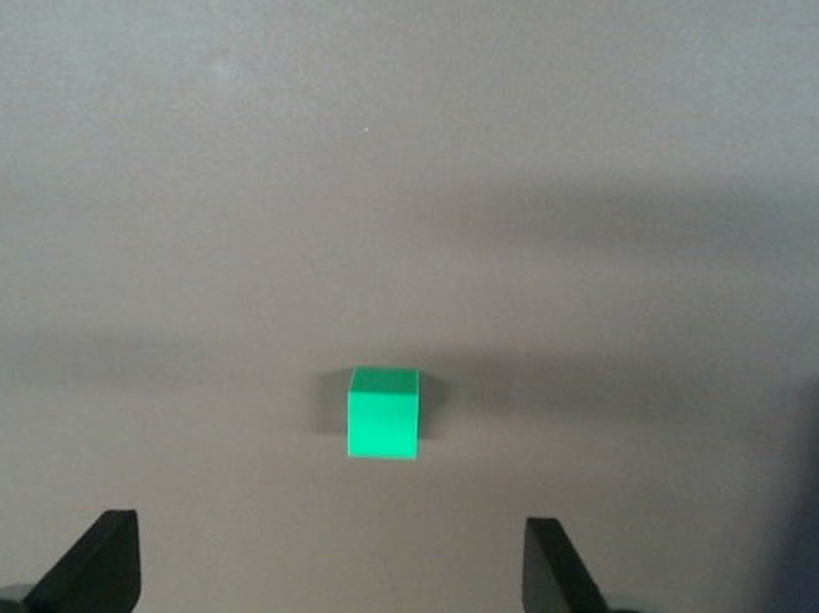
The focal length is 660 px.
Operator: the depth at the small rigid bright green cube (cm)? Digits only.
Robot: 31.4
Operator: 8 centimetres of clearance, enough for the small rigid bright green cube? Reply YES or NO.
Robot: YES
